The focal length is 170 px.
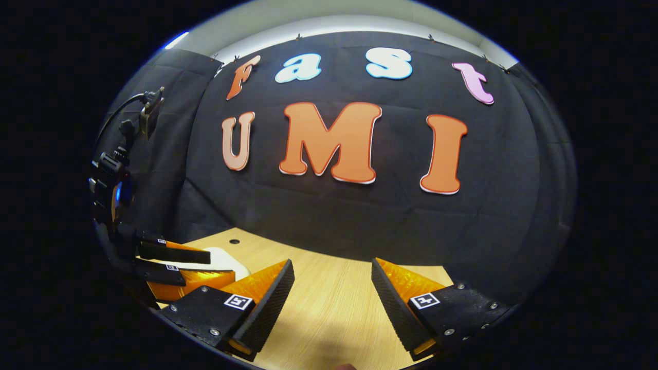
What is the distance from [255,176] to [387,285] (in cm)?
67.3

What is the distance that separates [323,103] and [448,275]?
893 millimetres

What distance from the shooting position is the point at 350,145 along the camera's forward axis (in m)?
0.503

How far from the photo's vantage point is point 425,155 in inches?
17.60

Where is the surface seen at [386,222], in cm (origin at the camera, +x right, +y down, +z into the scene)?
(18.3, 12.2, 53.2)

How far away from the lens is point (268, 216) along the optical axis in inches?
26.52

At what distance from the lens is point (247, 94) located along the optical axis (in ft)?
1.950

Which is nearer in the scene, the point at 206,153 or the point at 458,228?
the point at 458,228

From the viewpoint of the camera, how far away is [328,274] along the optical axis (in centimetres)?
51.2

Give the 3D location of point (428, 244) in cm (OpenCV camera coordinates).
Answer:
(35.4, 22.5, 50.6)

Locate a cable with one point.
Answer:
(119, 110)

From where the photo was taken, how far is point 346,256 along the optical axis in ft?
2.027

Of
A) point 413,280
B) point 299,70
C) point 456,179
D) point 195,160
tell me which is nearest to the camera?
point 413,280

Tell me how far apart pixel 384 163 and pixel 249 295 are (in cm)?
49.6

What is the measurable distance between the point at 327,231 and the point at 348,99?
544 mm

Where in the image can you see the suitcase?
[229,259]

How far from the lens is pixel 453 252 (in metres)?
0.480

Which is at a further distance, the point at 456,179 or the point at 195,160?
the point at 195,160

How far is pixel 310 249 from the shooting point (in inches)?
25.90
